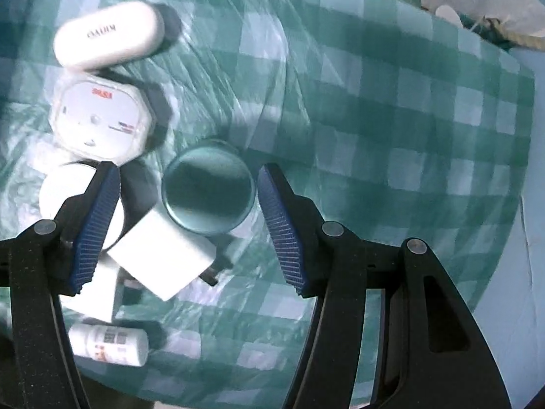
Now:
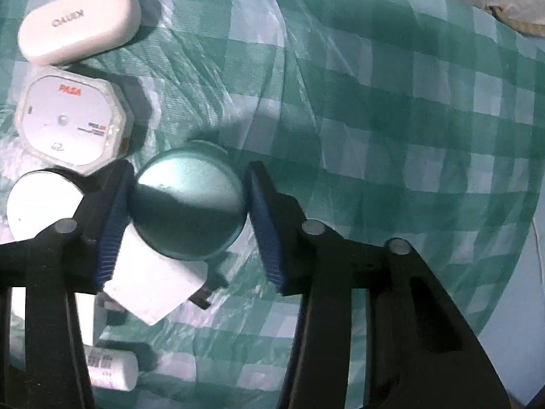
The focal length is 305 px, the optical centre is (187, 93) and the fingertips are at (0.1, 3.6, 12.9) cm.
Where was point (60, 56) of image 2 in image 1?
[93, 64]
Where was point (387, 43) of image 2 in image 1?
[375, 59]
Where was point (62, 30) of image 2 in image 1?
[96, 42]
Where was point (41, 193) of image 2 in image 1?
[74, 182]
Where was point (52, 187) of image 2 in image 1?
[85, 177]
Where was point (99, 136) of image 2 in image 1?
[127, 134]
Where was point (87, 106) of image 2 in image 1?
[118, 108]
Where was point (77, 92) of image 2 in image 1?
[108, 95]
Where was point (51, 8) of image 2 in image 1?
[86, 21]
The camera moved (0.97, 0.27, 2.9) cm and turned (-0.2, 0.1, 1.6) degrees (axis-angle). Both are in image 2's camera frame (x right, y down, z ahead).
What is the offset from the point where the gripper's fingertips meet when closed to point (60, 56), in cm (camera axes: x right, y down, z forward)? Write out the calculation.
In image 1: (93, 64)
Lens distortion: too large to triangulate
Depth ~ 15.4 cm
Right of the camera ~ -6.9 cm
Down from the camera ~ -2.0 cm
From the fingertips = (right, down, depth) - fingertips = (-6.9, -2.0, 15.4) - (0.1, 3.6, 12.9) = (-7.0, -5.6, 2.5) cm
If I closed now, would that point be between the fingertips? no
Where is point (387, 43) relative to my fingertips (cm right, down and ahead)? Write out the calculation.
In image 1: (375, 59)
Lens distortion: too large to triangulate
Depth ~ 15.8 cm
Right of the camera ~ 12.4 cm
Down from the camera ~ -3.1 cm
From the fingertips = (right, down, depth) - fingertips = (12.4, -3.1, 15.8) - (0.1, 3.6, 12.9) = (12.3, -6.7, 2.9) cm
If I closed now, would that point be between the fingertips? no
